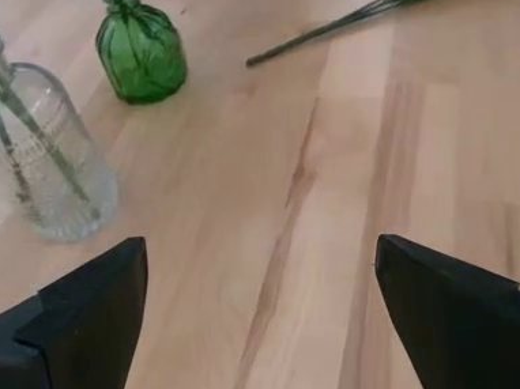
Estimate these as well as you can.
- Is the green vase more than 10 cm wide? Format: JSON
- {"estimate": false}
- To be centred horizontally in the shot, must the green vase move to the right or to the left? Format: JSON
- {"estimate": "right"}
